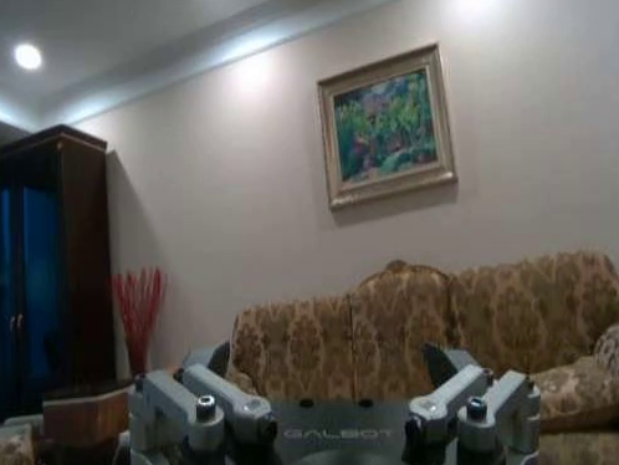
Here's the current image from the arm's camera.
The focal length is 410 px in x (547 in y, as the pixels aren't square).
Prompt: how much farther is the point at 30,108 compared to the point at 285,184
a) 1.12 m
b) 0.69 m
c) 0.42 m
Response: b

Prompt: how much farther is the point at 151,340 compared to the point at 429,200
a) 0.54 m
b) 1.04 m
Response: a

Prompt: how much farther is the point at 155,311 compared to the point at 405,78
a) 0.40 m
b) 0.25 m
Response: a

